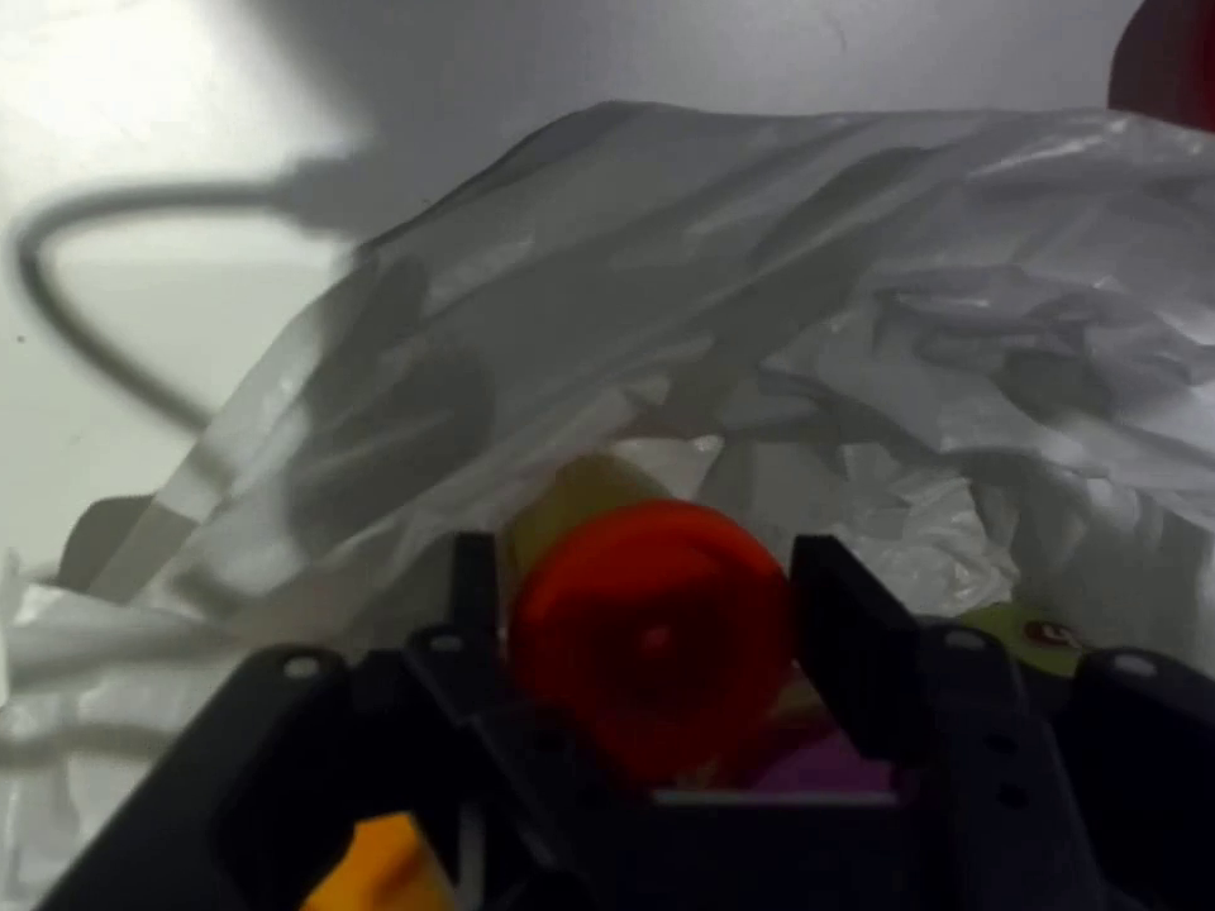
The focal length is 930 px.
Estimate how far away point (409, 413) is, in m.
0.148
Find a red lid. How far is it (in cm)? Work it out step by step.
Pixel: (652, 637)
Edge pixels: (556, 544), (762, 719)
Size in pixels = √((762 - 556)² + (719 - 544)²) = 270 px
Actual size ≈ 4.9 cm
Depth = focal length · actual size / size in pixels = 930 · 4.9 / 270 = 16.9 cm
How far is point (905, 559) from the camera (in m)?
0.222
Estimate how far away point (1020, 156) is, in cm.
13.4
